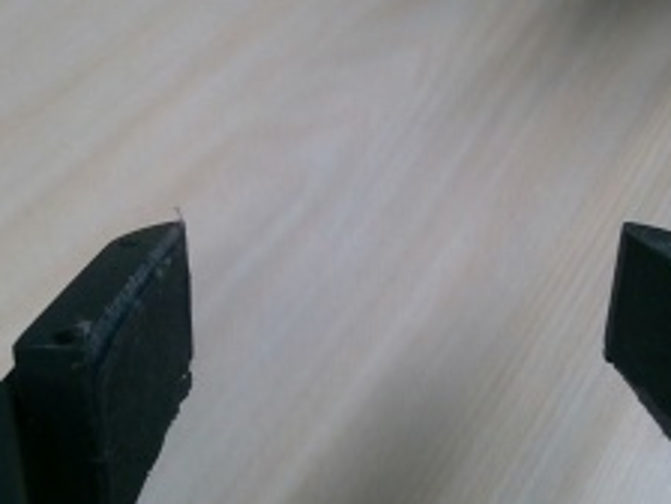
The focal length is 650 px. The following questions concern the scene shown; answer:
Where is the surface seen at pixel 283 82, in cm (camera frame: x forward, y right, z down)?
(20.1, -1.6, -5.3)

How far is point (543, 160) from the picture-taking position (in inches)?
7.27

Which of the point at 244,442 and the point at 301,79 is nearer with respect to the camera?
the point at 244,442

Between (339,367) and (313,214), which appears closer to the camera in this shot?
(339,367)

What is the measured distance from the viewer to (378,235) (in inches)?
6.84

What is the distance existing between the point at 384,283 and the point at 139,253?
8.9cm

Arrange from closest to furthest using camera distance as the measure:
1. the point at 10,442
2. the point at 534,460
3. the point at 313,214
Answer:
the point at 10,442
the point at 534,460
the point at 313,214

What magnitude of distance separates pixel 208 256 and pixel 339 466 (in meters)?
0.063

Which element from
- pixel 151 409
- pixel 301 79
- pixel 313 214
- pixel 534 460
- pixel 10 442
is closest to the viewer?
pixel 10 442

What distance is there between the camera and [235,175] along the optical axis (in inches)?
7.24

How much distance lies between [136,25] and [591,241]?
0.159 meters

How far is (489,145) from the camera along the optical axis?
18.8 centimetres

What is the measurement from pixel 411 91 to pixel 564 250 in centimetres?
6.7

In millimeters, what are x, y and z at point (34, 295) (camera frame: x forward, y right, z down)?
(167, -77, 11)

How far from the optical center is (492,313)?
0.163m

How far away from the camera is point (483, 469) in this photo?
145 millimetres

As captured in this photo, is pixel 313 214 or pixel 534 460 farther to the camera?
pixel 313 214

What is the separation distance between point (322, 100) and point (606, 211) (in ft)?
0.289

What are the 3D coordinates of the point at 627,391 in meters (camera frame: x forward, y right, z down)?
(0.153, 0.069, 0.033)

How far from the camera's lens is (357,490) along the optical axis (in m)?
0.144

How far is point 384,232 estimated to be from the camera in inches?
6.85

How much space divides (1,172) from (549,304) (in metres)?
0.156

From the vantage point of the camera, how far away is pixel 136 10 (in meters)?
0.218
